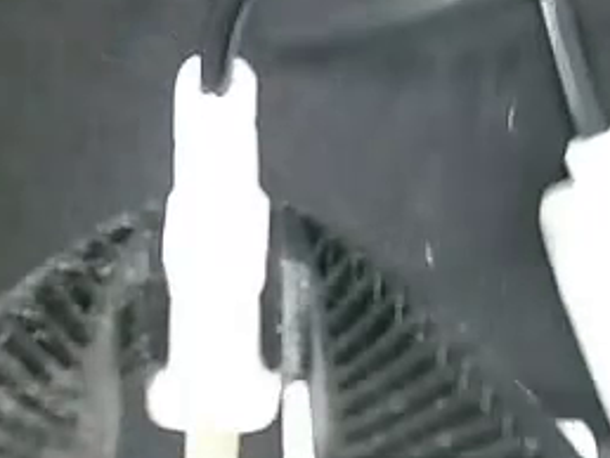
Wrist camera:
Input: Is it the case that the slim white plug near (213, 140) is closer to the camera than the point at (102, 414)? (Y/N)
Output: N
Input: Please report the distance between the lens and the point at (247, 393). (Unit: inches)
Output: 5.1in from the camera.
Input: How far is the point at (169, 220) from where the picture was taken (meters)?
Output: 0.131m or so.
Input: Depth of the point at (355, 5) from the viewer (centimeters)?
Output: About 19.4cm.
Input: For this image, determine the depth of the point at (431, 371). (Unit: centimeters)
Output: It's about 10.4cm away.
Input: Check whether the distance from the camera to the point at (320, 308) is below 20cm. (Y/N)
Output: Y
